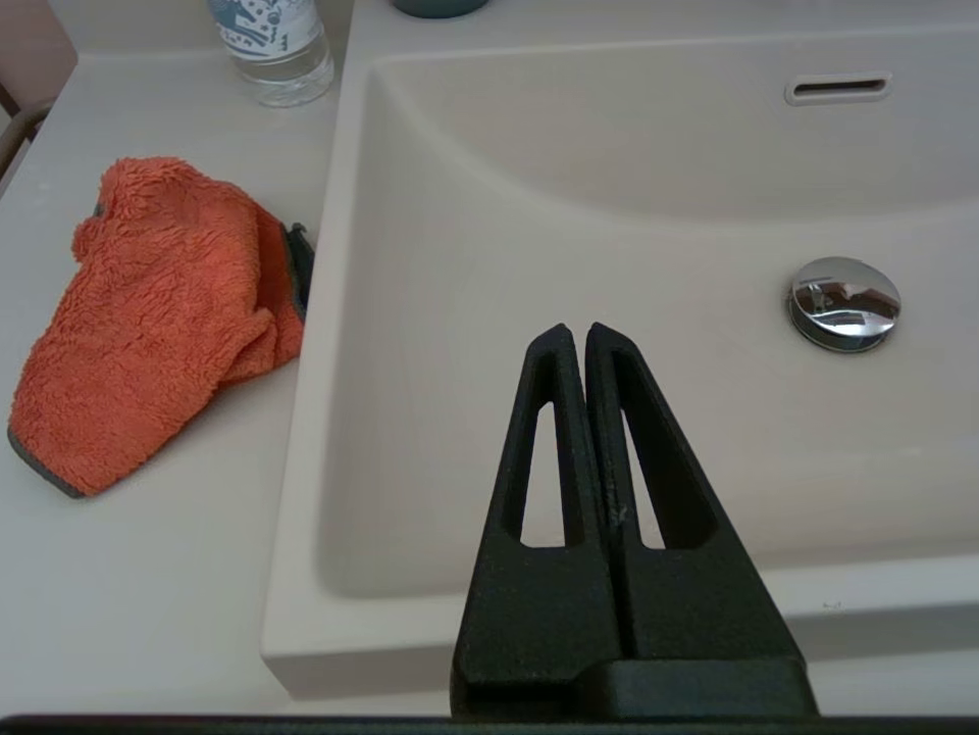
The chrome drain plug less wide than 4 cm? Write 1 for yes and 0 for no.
0

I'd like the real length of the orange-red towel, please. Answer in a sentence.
End to end, the orange-red towel spans about 15.7 cm.

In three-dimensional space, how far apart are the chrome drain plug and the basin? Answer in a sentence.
A straight line from the chrome drain plug to the basin would be 18.3 cm long.

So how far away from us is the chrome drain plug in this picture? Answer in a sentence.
The camera sees the chrome drain plug at a depth of 41.9 cm.

